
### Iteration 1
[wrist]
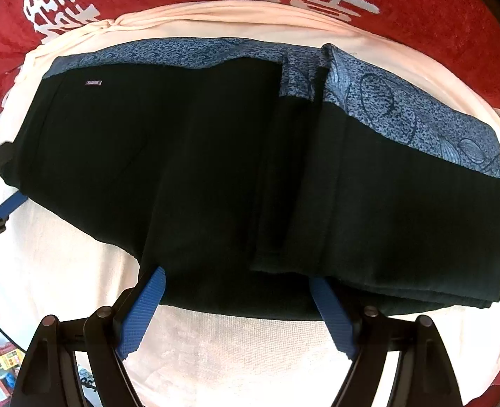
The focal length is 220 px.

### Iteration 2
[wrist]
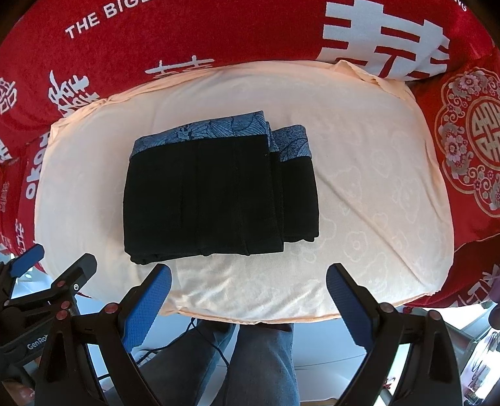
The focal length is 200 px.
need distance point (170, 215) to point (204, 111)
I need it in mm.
Around 228 mm

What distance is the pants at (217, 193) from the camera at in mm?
Around 291 mm

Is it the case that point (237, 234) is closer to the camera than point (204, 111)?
Yes

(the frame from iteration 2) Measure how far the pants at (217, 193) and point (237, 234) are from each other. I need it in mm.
Around 67 mm

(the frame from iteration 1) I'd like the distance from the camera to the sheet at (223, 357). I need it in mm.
Around 127 mm

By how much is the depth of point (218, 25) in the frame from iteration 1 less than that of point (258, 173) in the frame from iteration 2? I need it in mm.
104 mm

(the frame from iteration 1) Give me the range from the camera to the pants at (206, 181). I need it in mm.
Around 122 mm

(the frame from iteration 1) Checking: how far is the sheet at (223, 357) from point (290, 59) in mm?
Around 213 mm

